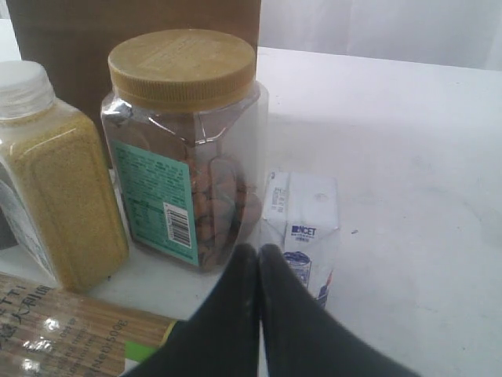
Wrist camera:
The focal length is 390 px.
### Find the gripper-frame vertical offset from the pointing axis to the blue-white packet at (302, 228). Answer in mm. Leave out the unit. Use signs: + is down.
36

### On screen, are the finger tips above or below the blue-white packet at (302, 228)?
Below.

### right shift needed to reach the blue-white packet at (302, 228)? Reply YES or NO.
YES.

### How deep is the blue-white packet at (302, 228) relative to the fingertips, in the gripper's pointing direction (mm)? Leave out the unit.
99

